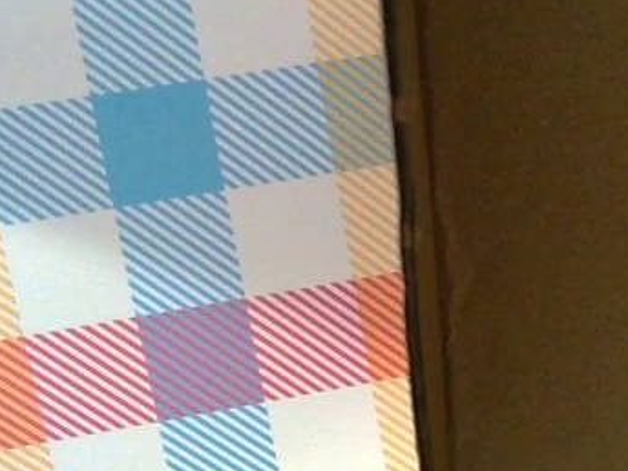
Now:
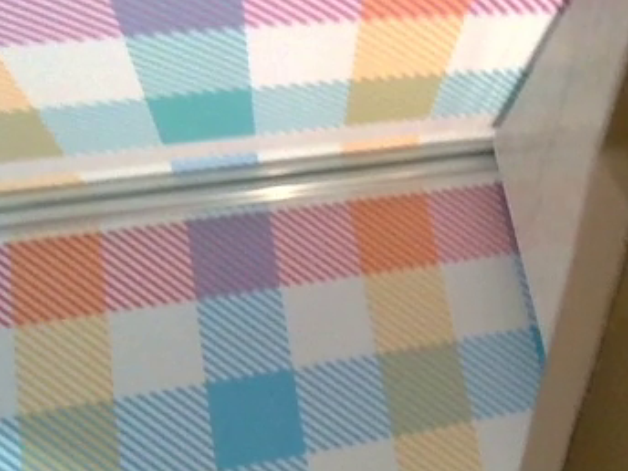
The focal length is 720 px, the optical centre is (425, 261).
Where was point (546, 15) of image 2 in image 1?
out of view
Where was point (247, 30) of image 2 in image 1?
out of view
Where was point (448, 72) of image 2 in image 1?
out of view
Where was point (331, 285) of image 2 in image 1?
out of view
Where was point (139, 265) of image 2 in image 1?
out of view
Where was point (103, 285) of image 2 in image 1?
out of view
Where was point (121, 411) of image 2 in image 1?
out of view
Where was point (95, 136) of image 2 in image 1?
out of view
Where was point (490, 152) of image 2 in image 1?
out of view
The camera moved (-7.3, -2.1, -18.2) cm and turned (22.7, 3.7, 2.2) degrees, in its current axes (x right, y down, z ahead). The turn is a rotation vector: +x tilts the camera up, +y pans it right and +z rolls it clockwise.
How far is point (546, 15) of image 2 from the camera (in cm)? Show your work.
In image 1: out of view, so can't triangulate
Depth ≈ 59.9 cm
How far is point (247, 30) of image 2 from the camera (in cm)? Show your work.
In image 1: out of view, so can't triangulate
Depth ≈ 54.3 cm
